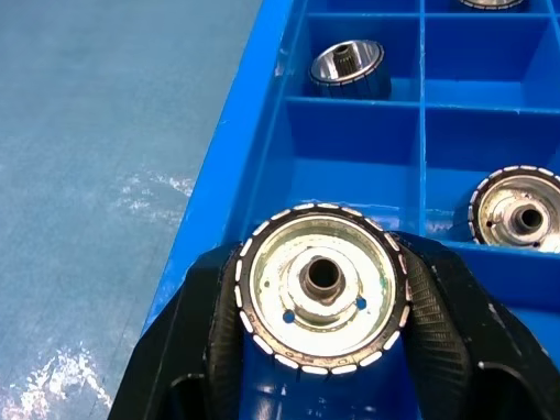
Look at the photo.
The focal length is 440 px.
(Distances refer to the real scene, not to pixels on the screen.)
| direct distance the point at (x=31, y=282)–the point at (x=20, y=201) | 5 centimetres |
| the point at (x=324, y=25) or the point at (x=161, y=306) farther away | The point at (x=324, y=25) |
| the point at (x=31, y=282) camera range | 18 centimetres |
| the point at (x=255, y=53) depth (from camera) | 15 centimetres |
